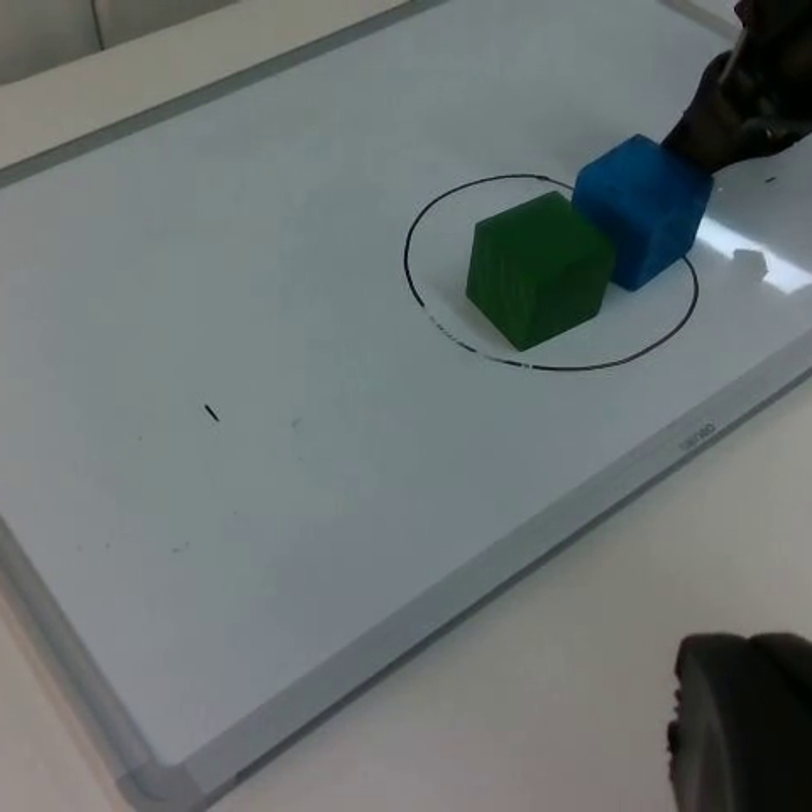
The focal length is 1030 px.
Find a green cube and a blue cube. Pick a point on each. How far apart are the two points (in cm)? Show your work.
Green cube: pixel (540, 261), depth ~ 48.7 cm
Blue cube: pixel (641, 193), depth ~ 51.3 cm
Difference in the image plane ~ 6.6 cm
Depth difference = 51.3 - 48.7 = 2.6 cm
Total distance = sqrt(difference in the image plane**2 + depth difference**2) = sqrt(6.6**2 + 2.6**2) = 7.1 cm
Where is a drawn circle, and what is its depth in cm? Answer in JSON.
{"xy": [532, 359], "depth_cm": 51.6}
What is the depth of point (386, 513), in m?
0.459
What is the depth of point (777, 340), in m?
0.522
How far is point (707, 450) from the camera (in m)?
0.481
